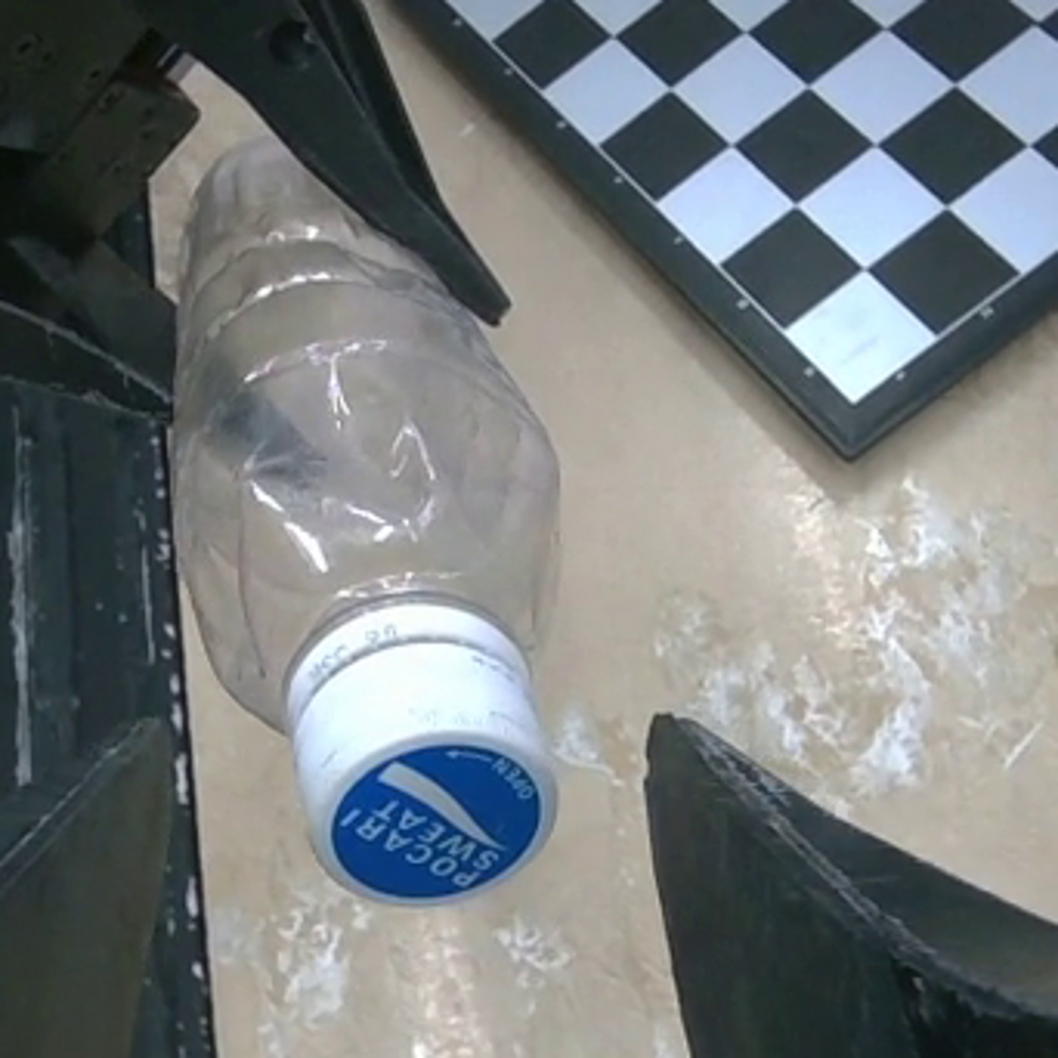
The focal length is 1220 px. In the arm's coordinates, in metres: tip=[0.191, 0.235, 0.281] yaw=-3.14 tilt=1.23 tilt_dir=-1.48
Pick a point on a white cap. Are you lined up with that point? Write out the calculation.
White cap: pixel (422, 753)
Spot straight below the gripper: (402, 746)
Gap right in the picture ≈ 0.006 m
Gap up in the picture ≈ -0.004 m
Picture right, in the arm's axes = (cos(yaw), sin(yaw)) = (cos(-3.14), sin(-3.14)) = (-1.000, -0.002)
Picture up, in the arm's axes = (-sin(yaw), cos(yaw)) = (0.002, -1.000)
Move = gap right × picture right + gap up × picture up = 0.006 × (-1.000, -0.002) + (-0.004) × (0.002, -1.000) = (-0.006, 0.004) m
Target = tip + move = (0.191, 0.235) + (-0.006, 0.004) = (0.185, 0.239) m
Distance to move = √((-0.006)² + 0.004²) = 0.007 m
Lined up (within 0.02 m)? 0.007 < 0.02, so yes
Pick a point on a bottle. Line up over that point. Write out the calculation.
Bottle: pixel (366, 471)
Spot straight below the gripper: (402, 746)
Gap right in the picture ≈ -0.005 m
Gap up in the picture ≈ 0.037 m
Picture right, in the arm's axes = (cos(yaw), sin(yaw)) = (cos(-3.14), sin(-3.14)) = (-1.000, -0.002)
Picture up, in the arm's axes = (-sin(yaw), cos(yaw)) = (0.002, -1.000)
Move = gap right × picture right + gap up × picture up = -0.005 × (-1.000, -0.002) + 0.037 × (0.002, -1.000) = (0.005, -0.037) m
Target = tip + move = (0.191, 0.235) + (0.005, -0.037) = (0.196, 0.198) m
Distance to move = √(0.005² + (-0.037)²) = 0.037 m
Lined up to begin with (within 0.02 m)? 0.037 ≥ 0.02, so no
